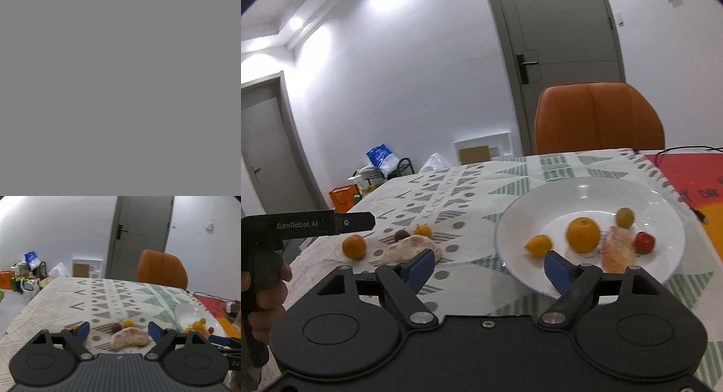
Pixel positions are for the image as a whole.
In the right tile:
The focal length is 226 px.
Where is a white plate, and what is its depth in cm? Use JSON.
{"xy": [572, 193], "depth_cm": 29.6}
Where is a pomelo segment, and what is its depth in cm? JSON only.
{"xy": [617, 250], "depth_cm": 19.0}
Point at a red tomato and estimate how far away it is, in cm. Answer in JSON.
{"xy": [645, 242], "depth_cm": 18.7}
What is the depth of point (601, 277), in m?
0.080
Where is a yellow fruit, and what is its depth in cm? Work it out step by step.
Position in the image: (538, 246)
Edge pixels: (529, 255), (549, 237)
Size in the image = √((549 - 529)² + (255 - 237)²) = 27 px
True size ≈ 2.7 cm
Distance = focal length × true size / size in the image = 226 × 2.7 / 27 = 22.6 cm
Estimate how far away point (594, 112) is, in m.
0.697
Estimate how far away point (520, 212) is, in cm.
27.7
